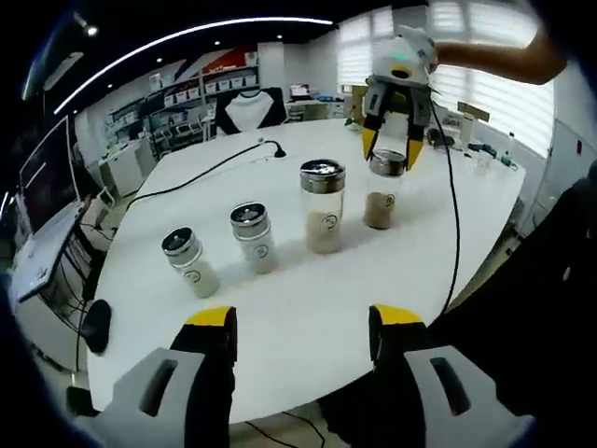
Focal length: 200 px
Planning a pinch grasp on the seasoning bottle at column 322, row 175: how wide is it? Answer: Approximately 4.8 centimetres
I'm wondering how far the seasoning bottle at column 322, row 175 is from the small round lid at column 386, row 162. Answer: Approximately 10.7 centimetres
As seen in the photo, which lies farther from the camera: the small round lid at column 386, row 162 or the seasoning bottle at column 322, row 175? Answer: The small round lid
